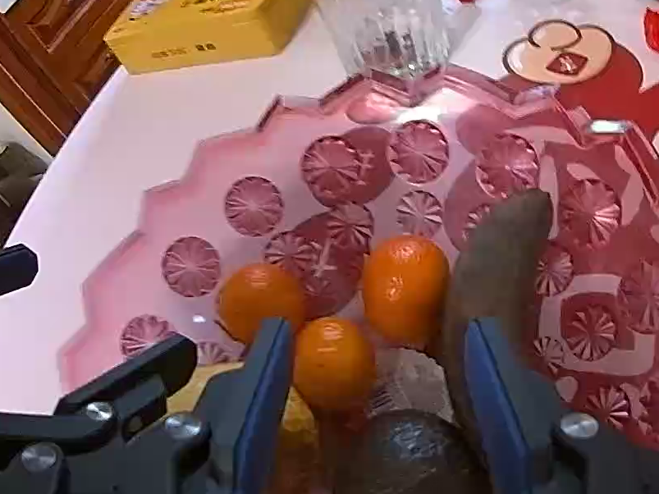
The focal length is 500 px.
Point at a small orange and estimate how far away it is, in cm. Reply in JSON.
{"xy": [260, 291], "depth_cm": 21.1}
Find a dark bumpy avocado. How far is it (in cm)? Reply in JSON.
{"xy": [410, 483], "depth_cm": 14.3}
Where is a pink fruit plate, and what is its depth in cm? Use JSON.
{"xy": [647, 336], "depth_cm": 16.6}
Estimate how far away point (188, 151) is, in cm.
35.0
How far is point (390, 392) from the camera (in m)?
0.214
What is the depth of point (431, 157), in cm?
23.5
